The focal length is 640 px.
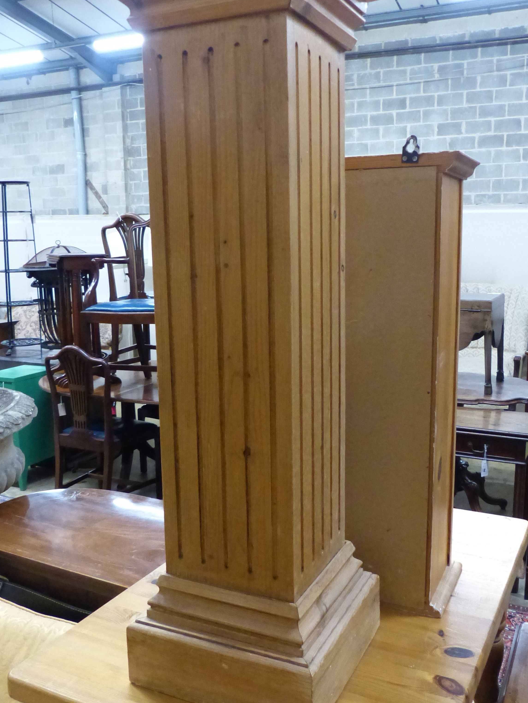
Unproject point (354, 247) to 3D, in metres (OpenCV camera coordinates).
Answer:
(0.11, -0.13, 0.80)

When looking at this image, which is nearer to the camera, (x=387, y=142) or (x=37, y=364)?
(x=37, y=364)

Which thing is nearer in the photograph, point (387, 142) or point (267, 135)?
point (267, 135)

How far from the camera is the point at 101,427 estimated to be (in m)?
3.38

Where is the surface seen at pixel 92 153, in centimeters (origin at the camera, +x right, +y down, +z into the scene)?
(-199, -232, 763)

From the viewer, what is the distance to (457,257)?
869 millimetres

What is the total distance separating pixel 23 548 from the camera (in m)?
1.59

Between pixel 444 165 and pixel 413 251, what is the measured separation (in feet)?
0.34

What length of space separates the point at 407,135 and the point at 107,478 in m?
4.54

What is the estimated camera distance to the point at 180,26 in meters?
0.63

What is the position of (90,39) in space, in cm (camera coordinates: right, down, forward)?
(-183, -329, 690)

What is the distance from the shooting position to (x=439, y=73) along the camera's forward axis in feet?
18.9

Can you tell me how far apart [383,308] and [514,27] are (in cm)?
571

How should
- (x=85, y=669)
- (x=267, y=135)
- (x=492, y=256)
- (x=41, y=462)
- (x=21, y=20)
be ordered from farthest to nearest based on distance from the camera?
(x=21, y=20) → (x=492, y=256) → (x=41, y=462) → (x=85, y=669) → (x=267, y=135)

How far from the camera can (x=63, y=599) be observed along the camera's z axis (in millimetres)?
1555

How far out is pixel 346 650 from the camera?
0.70 meters

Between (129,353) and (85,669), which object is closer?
(85,669)

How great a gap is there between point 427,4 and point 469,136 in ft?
4.02

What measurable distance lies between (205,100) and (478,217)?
5092 millimetres

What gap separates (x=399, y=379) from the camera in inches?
31.3

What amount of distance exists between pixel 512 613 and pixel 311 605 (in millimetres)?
1893

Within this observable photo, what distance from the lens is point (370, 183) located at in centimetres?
78

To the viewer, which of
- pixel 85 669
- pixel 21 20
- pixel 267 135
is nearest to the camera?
pixel 267 135
